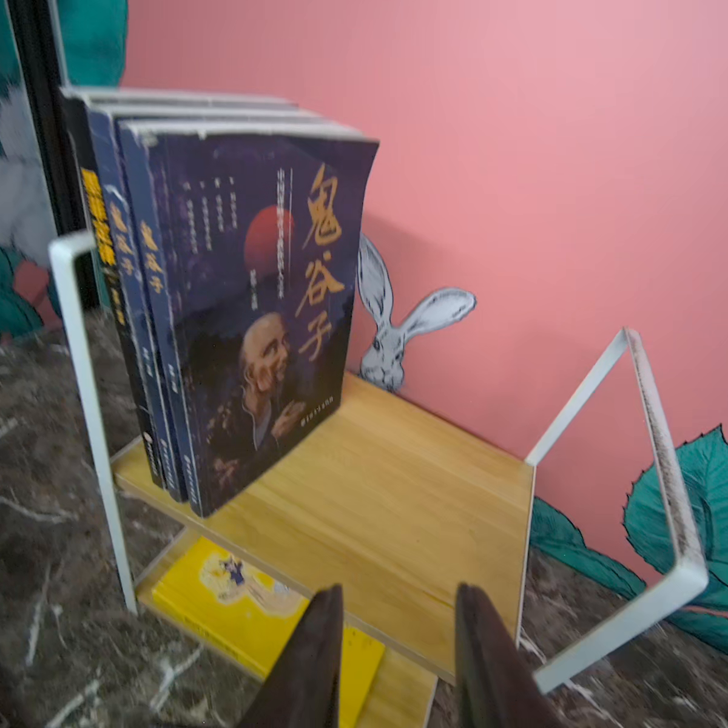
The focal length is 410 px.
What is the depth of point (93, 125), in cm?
15.7
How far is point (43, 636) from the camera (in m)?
0.36
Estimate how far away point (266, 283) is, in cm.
23.6
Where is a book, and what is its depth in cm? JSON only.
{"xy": [249, 241], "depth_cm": 21.5}
